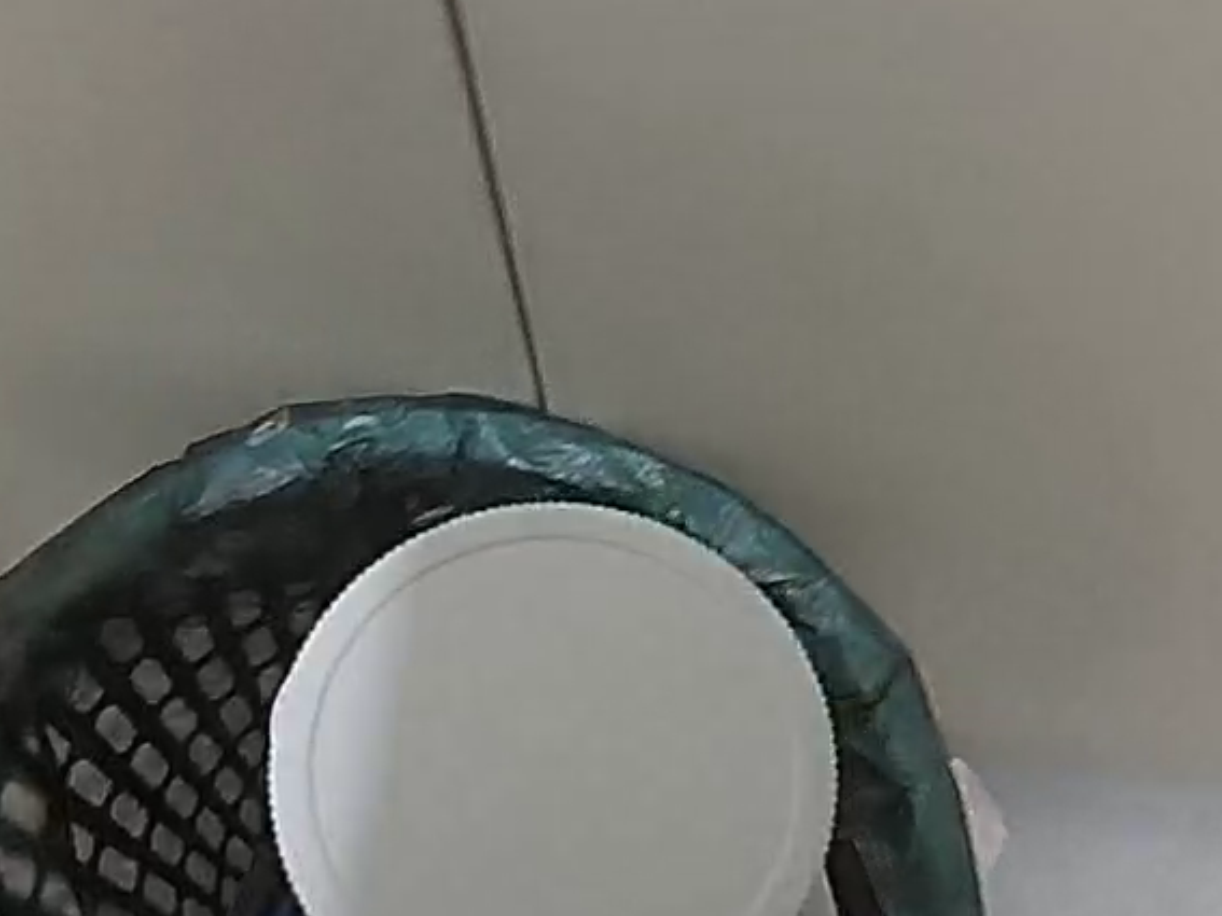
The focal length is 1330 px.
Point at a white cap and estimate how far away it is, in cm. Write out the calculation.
Pixel: (550, 798)
Edge pixels: (285, 870), (828, 715)
Apparent span = √((828 - 285)² + (870 - 715)²) = 565 px
Physical span ≈ 3.7 cm
Distance from the camera = focal length × physical span / apparent span = 1330 × 3.7 / 565 = 8.7 cm
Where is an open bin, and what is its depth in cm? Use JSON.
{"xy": [102, 768], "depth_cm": 37.9}
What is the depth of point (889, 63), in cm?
18.6
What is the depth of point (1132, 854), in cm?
78.4
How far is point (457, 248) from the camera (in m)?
0.27
